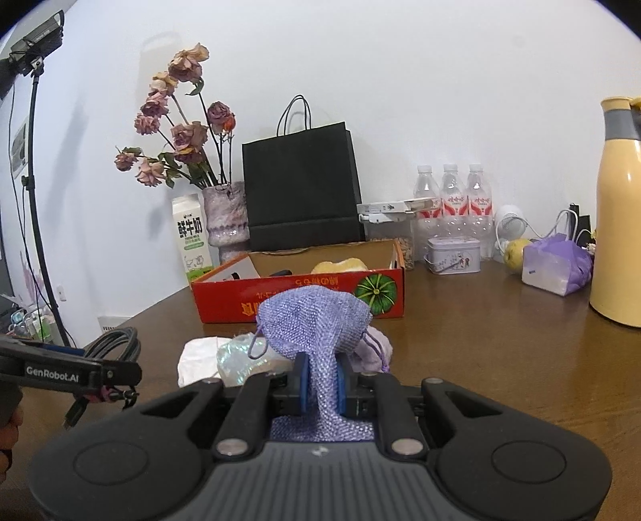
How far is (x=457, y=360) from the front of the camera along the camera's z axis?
0.280 meters

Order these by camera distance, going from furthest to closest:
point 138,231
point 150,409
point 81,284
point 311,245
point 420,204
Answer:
point 81,284 → point 138,231 → point 311,245 → point 420,204 → point 150,409

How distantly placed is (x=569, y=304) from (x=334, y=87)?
68.2cm

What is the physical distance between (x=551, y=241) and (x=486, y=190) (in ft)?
0.747

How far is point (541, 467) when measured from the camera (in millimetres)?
39

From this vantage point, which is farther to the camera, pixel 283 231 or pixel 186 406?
pixel 283 231

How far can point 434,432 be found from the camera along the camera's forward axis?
0.233ft

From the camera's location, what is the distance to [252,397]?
0.262 ft

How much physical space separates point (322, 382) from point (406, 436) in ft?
0.188

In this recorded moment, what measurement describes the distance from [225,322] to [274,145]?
0.397 meters

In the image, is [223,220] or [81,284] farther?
[81,284]

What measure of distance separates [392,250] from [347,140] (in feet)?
0.789

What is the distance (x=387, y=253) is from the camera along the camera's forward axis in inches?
23.29

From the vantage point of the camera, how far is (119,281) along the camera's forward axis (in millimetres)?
993

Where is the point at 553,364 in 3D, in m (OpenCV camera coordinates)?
(0.237, 0.077, 0.230)

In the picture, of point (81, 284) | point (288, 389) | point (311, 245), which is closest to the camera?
point (288, 389)

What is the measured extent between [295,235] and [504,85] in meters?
0.647

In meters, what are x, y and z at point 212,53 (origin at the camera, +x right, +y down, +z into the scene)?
(-0.325, -0.703, 0.634)

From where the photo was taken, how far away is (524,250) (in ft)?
1.399

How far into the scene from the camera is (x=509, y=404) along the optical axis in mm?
201

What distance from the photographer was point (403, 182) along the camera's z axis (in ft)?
2.140

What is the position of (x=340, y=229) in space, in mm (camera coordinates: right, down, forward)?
(39, -124, 609)

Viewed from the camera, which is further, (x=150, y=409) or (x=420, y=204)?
(x=420, y=204)
